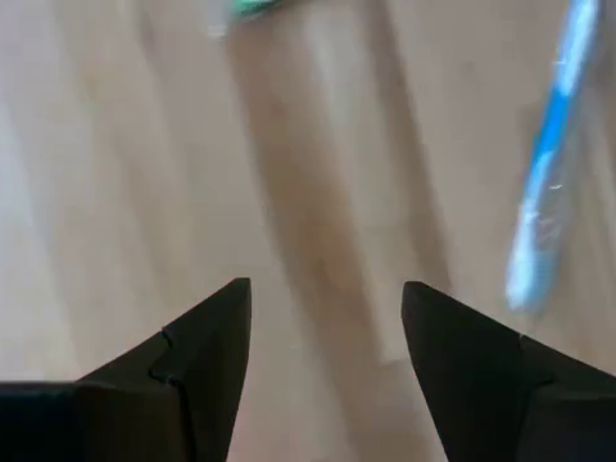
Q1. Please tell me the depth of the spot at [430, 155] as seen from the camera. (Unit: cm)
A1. About 22.2 centimetres.

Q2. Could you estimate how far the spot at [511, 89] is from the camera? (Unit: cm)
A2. About 21.7 centimetres.

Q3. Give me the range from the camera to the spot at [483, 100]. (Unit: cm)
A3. About 21.9 centimetres.

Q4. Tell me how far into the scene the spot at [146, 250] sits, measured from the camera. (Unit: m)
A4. About 0.235 metres.

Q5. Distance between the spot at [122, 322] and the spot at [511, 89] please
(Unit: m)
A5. About 0.249 metres.

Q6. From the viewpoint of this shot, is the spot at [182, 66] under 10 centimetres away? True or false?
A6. False.

